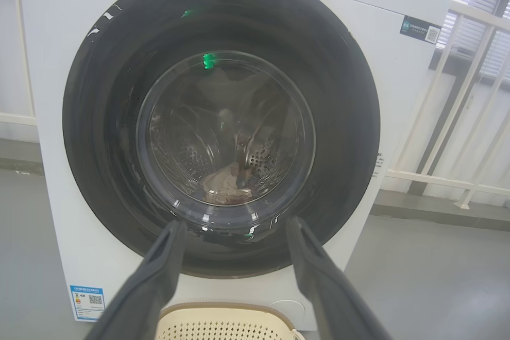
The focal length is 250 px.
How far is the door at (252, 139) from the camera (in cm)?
35.5
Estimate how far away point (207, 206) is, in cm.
47.2
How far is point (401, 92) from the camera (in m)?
0.384
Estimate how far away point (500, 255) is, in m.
1.074
